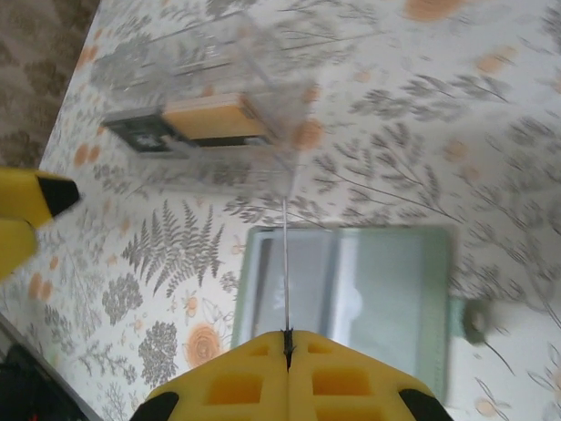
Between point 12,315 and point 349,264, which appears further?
point 12,315

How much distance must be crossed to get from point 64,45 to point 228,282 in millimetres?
647

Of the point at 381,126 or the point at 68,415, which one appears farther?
the point at 68,415

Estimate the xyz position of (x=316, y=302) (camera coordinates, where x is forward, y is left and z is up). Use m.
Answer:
(0.248, -0.025, -0.064)

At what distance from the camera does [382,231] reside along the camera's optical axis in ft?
0.80

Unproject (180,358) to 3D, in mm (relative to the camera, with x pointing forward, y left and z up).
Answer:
(317, 90, -133)

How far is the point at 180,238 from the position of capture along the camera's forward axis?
0.36 m

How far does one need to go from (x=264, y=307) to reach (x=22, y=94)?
654mm

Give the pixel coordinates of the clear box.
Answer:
(208,114)

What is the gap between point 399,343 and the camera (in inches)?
8.50

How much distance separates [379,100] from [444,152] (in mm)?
68

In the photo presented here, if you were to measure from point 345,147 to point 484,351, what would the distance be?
0.16 meters

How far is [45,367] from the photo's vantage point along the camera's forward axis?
44.2 cm

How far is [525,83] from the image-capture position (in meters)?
0.21

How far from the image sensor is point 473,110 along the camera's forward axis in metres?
0.23

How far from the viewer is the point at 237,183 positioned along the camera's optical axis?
333 mm

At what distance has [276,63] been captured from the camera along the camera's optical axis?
345mm

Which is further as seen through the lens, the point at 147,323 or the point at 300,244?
the point at 147,323
